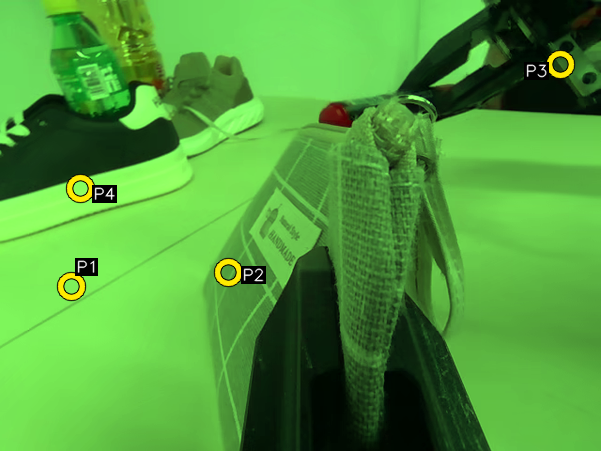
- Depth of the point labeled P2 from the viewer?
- around 18.9 centimeters
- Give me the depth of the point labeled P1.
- around 26.3 centimeters
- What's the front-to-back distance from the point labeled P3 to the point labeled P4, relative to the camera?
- around 13.7 centimeters
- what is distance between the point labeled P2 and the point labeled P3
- around 22.0 centimeters
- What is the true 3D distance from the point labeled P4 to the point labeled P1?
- around 12.3 centimeters
